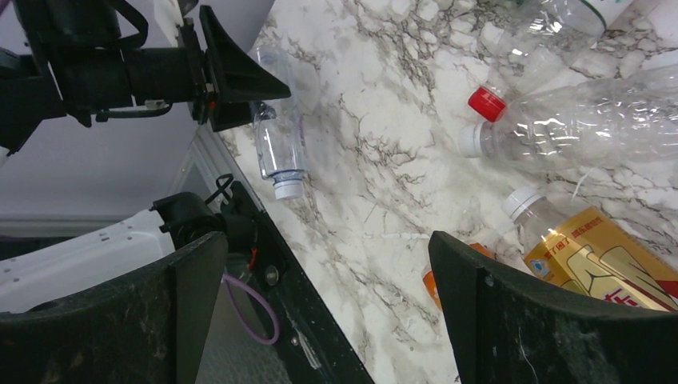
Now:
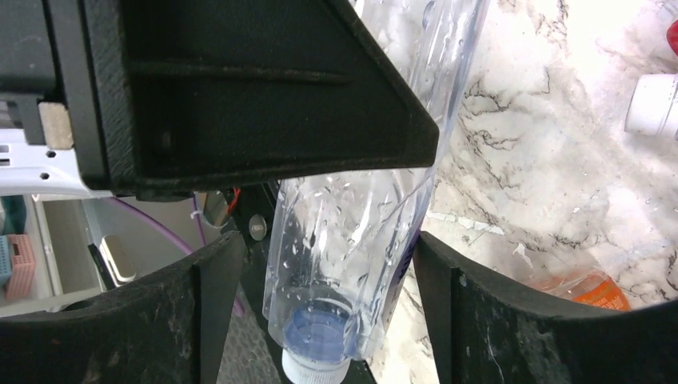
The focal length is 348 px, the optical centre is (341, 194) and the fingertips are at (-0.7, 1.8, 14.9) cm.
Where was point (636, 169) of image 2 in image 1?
[487, 179]
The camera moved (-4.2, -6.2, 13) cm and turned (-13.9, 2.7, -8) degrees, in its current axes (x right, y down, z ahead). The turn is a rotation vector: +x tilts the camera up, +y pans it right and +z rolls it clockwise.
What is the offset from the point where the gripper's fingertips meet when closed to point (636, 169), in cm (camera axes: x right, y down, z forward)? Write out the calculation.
Same point in image 1: (487, 179)
Lens distortion: small
Corrected for the turn = (487, 179) rotated by (13.9, -2.7, 8) degrees = (479, 113)
Disparity in x = 479 - 636 = -157 px
Pixels from centre = 479 - 341 = 138 px
Depth = (focal length · move right - pixels from centre · move ahead) / disparity = (348 · (-4.2) - 138 · 13) / (-157) = (-1461.6 - 1794) / (-157) = -3255.6 / (-157) = 20.7 cm
Right of the camera ≈ 17.8 cm
Down from the camera ≈ -1.5 cm
Offset = (right, down, depth) - fingertips = (17.8, -1.5, 20.7) - (-0.7, 1.8, 14.9) = (18.5, -3.3, 5.8) cm
Would closing now pinch that exact spot? no
